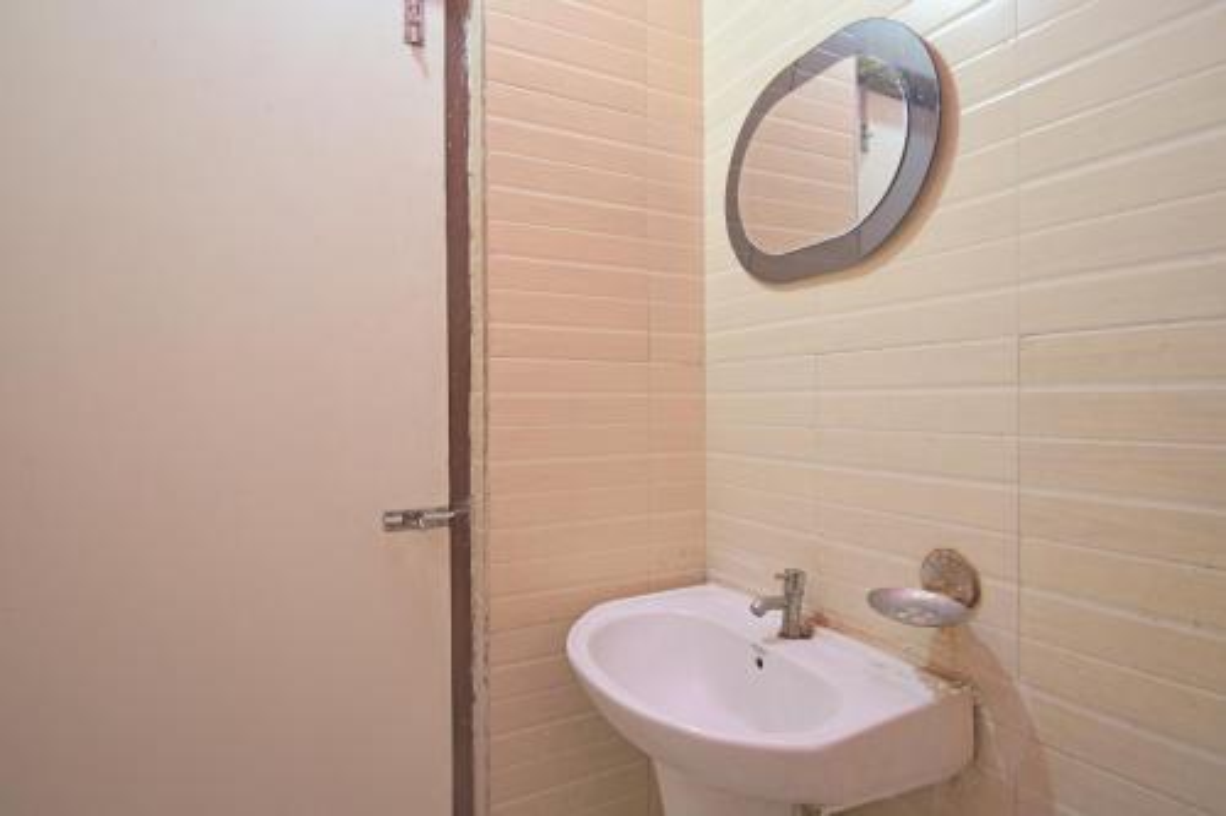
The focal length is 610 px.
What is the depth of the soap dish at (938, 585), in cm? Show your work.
Opposite edges: (867, 593), (981, 593)
Real size: about 15.2 cm
Apparent size = 981 - 867 = 114 px
Depth = focal length * real size / apparent size = 610 * 15.2 / 114 = 81.3 cm
